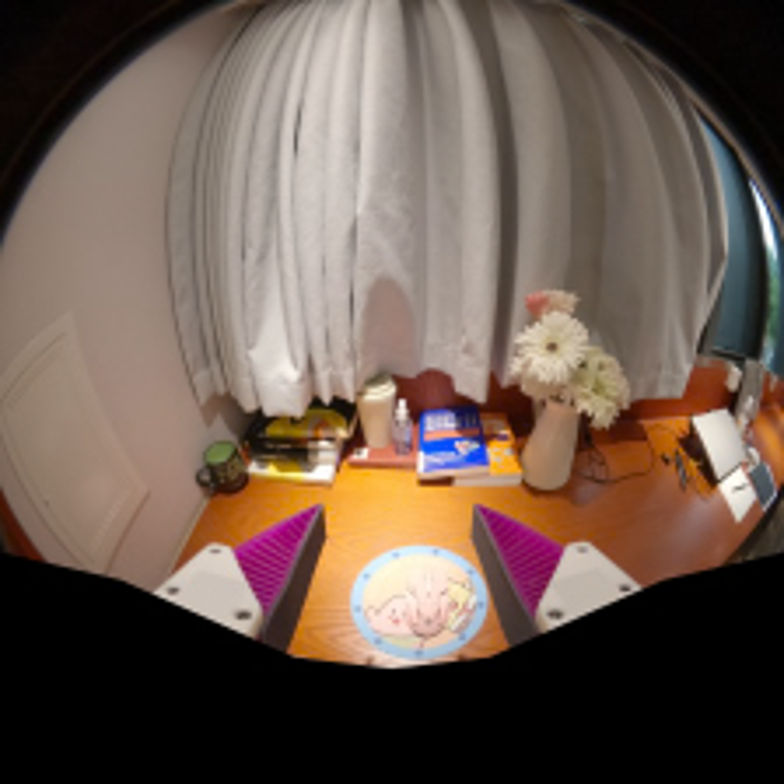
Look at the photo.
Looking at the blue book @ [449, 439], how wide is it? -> About 138 mm across.
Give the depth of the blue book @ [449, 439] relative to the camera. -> About 664 mm.
